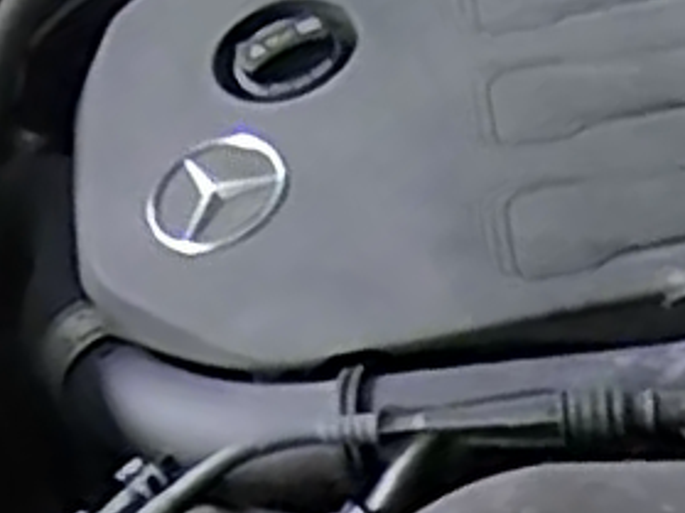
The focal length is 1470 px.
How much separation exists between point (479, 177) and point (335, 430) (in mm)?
144

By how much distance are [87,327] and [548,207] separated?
224mm

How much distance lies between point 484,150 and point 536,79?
0.048 meters

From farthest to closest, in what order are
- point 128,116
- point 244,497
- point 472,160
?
1. point 128,116
2. point 472,160
3. point 244,497

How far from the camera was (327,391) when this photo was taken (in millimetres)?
598

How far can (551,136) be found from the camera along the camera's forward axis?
2.141ft

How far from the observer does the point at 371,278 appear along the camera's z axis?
25.02 inches

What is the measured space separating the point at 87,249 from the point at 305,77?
13.2 centimetres

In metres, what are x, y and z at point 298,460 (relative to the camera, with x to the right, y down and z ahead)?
(-0.017, 0.079, 0.569)

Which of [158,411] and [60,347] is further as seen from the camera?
[60,347]

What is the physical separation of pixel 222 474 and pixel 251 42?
0.809 ft

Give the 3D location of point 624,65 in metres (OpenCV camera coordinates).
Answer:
(0.129, -0.087, 0.669)

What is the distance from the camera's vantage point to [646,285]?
0.587 meters

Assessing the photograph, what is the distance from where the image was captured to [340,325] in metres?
0.625

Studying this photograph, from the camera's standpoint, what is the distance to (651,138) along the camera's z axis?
64.2 centimetres

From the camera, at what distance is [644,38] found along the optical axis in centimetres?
67.6

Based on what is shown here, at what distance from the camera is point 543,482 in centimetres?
53.0

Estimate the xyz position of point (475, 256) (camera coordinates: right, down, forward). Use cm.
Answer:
(5.7, 0.0, 62.7)

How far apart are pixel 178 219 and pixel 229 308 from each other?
52 mm

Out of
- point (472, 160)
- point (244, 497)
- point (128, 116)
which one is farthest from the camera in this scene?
point (128, 116)

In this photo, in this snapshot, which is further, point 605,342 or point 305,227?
point 305,227

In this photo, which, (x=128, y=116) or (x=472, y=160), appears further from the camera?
(x=128, y=116)

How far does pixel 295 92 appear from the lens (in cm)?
71.5
